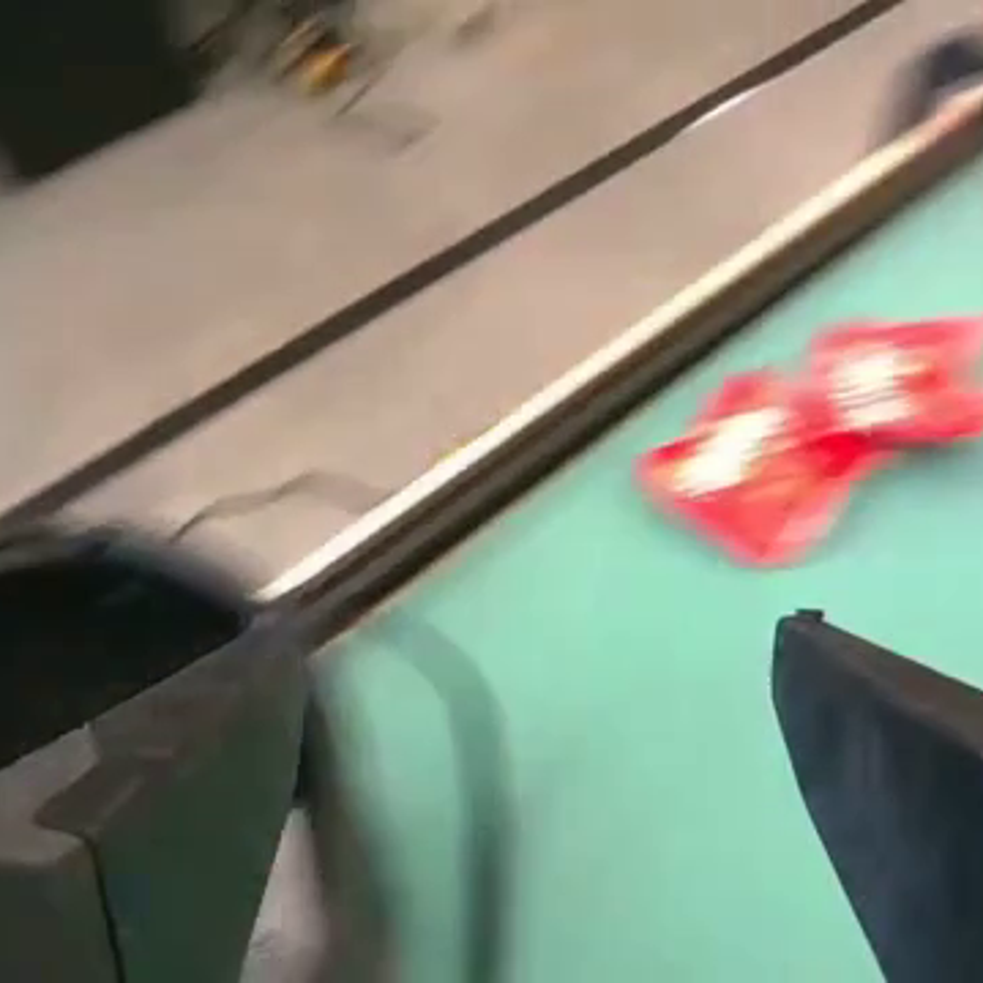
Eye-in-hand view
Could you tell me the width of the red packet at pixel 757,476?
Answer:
Best guess: 7.1 centimeters.
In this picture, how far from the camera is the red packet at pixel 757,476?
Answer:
Around 37.1 centimeters.
